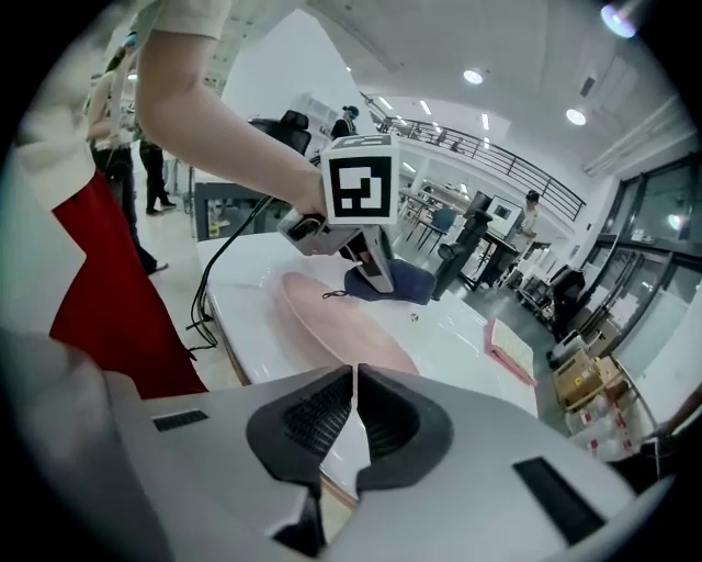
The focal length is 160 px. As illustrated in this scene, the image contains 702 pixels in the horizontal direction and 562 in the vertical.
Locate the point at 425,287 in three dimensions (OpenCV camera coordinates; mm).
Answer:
(103, 4, 234)

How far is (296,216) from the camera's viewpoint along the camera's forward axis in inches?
7.45

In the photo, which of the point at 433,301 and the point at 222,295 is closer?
the point at 222,295

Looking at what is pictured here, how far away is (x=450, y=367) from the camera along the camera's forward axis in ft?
0.726

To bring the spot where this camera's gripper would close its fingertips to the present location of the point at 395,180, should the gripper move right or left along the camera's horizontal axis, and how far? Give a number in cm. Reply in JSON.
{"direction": "right", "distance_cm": 3.9}

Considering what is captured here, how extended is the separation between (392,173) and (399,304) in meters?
0.233

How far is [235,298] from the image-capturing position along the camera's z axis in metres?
0.183

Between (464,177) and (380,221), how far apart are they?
566.7cm

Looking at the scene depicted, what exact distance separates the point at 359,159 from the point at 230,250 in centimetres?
25.6

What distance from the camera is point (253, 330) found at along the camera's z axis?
0.161 metres

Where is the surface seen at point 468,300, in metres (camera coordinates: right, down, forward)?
(1.453, 0.205, 1.875)

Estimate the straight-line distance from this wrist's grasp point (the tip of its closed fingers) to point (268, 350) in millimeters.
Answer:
94

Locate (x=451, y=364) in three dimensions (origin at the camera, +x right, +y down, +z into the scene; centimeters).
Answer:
(15.2, 12.7, 22.6)

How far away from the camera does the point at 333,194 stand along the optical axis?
0.131 metres

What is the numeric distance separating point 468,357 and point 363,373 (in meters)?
0.253

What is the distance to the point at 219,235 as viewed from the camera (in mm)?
827

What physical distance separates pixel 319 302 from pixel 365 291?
69mm

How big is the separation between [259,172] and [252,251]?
0.163m

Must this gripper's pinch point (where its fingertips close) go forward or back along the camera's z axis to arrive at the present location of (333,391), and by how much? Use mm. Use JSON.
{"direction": "back", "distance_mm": 25}

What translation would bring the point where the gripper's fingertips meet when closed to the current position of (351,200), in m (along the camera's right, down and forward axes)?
(0.004, -0.124, 0.025)

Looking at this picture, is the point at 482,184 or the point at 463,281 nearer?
the point at 463,281

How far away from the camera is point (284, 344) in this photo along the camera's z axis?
16.4cm

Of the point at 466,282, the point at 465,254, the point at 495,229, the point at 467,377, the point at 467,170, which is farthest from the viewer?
the point at 467,170

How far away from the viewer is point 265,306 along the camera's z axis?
0.629 feet

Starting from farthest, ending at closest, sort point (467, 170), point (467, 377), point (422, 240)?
point (467, 170) > point (422, 240) > point (467, 377)

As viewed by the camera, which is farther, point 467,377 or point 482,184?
point 482,184

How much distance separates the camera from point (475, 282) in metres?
2.117
